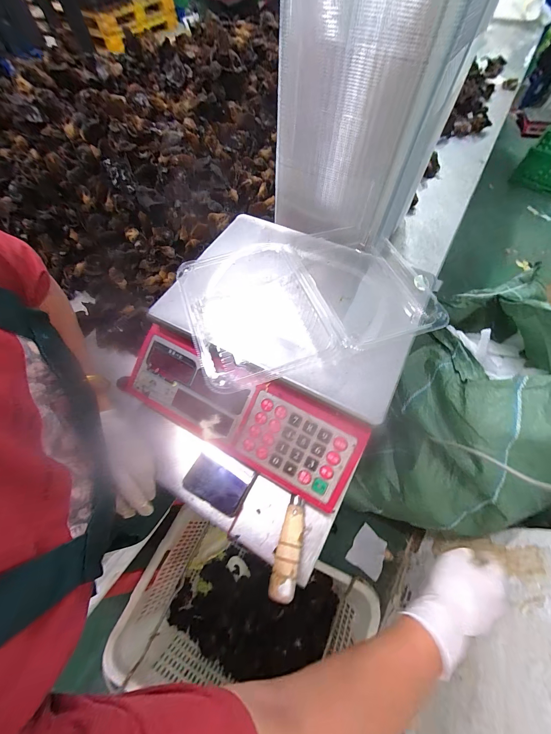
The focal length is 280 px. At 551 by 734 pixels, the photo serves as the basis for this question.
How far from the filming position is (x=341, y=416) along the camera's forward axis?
29.4cm

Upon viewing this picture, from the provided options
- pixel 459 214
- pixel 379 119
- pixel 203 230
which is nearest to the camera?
pixel 379 119

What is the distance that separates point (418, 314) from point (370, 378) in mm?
105

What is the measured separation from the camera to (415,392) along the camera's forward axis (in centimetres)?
66.3

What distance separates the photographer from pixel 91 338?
44.2 cm

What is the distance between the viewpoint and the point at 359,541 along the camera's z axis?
1.021 m

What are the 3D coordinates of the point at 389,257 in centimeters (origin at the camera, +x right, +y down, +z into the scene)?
(15.4, -14.8, 37.0)

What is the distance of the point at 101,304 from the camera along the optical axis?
46.1cm

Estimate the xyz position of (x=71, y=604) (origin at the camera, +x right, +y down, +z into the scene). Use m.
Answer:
(-0.139, 0.162, 0.188)

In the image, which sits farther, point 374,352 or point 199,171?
point 199,171

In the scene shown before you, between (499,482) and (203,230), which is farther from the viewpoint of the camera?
(499,482)

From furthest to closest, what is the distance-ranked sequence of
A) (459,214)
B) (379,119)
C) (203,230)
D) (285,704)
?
(459,214) → (203,230) → (379,119) → (285,704)

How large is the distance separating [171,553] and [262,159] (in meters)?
1.062

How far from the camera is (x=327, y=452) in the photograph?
0.294 meters

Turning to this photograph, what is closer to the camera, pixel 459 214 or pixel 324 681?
pixel 324 681

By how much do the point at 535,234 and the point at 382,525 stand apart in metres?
2.015

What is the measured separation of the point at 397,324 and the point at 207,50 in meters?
0.760

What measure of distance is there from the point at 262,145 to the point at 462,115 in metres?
0.633

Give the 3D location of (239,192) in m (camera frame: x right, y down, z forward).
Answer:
(-0.062, -0.305, 0.482)

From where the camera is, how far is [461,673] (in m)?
0.522

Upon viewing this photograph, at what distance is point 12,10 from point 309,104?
0.882m

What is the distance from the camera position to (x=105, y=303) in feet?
1.508

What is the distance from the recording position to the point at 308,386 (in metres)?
0.281
